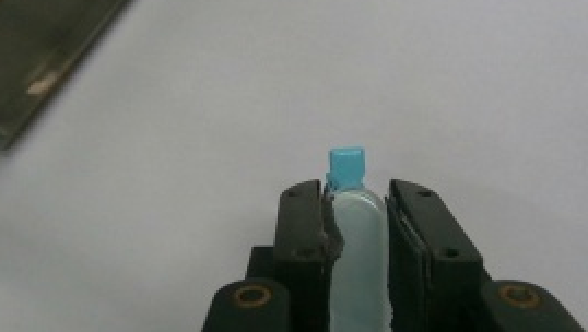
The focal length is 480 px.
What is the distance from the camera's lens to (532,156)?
0.431 ft

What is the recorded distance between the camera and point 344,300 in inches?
3.75

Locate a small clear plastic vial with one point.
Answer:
(357, 302)

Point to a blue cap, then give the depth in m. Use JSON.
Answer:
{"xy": [348, 162], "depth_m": 0.098}

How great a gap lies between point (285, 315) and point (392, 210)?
0.036m

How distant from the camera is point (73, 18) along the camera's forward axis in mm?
141

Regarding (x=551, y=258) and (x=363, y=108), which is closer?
(x=551, y=258)

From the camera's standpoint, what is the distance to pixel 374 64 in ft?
0.478

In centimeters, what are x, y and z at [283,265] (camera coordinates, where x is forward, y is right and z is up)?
(7.6, -0.2, -1.6)

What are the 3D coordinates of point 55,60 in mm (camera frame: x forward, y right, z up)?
(142, -69, 30)

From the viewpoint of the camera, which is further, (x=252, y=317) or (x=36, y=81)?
(x=36, y=81)

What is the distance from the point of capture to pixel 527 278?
11.9 centimetres

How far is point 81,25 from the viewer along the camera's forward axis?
145 millimetres

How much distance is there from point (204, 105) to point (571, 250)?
0.111 m

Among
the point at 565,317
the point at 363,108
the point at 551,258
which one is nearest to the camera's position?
the point at 565,317

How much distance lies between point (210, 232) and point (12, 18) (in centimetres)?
7.3

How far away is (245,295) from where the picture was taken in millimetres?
72

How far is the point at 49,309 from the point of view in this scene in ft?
0.414

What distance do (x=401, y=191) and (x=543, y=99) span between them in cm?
7.1
